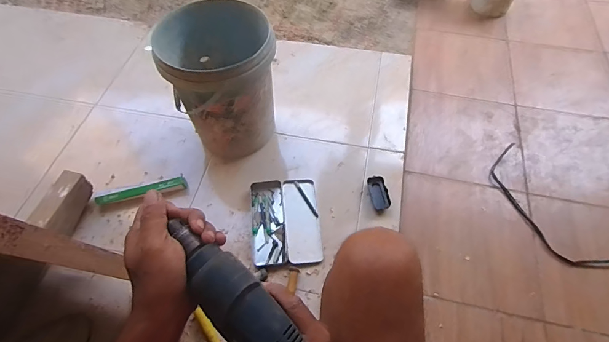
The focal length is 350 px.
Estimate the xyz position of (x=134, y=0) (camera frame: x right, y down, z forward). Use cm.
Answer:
(-77.5, -77.7, 159.7)

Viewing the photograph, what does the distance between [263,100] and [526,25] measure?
130.1 cm

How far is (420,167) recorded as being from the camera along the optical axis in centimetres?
115.5

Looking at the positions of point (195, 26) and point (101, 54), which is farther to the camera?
point (101, 54)

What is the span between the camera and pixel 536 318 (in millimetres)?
891

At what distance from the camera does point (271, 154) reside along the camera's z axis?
3.648 feet

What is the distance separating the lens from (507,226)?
3.388 feet

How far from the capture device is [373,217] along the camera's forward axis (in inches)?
39.10

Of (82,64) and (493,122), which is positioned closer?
(493,122)

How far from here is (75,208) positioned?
3.263 ft

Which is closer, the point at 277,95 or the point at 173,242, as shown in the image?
the point at 173,242

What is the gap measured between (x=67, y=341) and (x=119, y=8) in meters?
1.402

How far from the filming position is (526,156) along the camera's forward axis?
1166 mm

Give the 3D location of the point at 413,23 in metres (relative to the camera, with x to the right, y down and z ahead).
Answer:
(0.489, -0.664, 1.562)

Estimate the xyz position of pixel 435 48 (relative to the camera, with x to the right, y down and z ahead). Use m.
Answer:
(0.556, -0.517, 1.472)

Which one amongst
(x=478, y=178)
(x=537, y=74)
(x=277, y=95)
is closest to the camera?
(x=478, y=178)

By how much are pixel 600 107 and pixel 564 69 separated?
0.674 ft

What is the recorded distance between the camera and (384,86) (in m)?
1.289

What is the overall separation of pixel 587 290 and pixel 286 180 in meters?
0.881

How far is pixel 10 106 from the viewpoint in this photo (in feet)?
4.382

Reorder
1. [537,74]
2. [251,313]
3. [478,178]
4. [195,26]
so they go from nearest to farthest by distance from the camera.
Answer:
1. [251,313]
2. [195,26]
3. [478,178]
4. [537,74]

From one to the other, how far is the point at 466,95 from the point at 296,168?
0.750 m

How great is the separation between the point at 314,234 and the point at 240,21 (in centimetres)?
63.3
